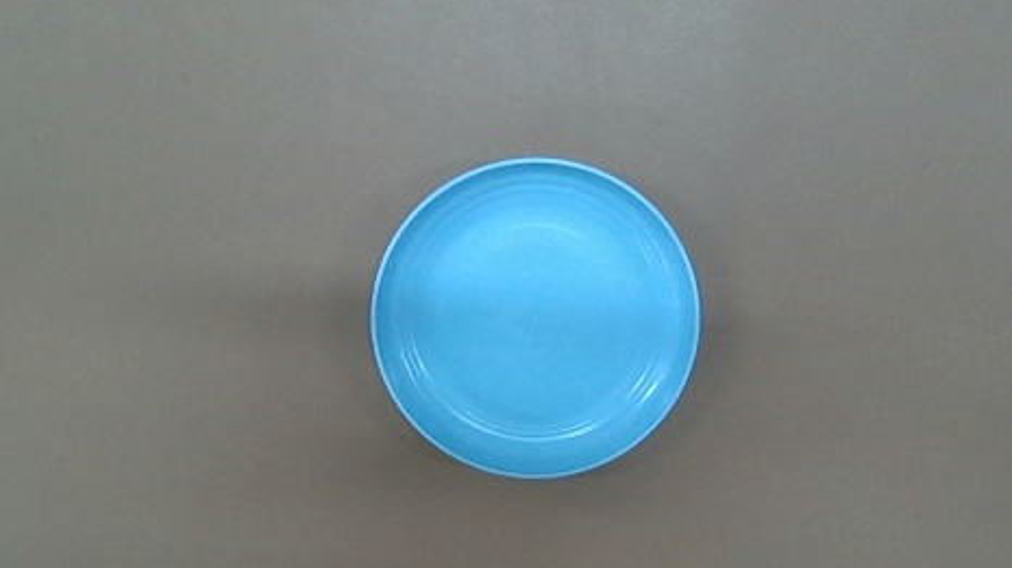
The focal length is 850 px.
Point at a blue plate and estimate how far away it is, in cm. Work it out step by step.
Location: (534, 301)
Endpoints: (421, 432), (649, 204)
Size in pixels = sqrt((649 - 421)^2 + (432 - 204)^2) = 322 px
True size ≈ 19.7 cm
Depth = focal length * true size / size in pixels = 850 * 19.7 / 322 = 52.0 cm
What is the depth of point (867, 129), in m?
0.492
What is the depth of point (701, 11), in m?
0.478
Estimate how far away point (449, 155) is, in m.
0.506
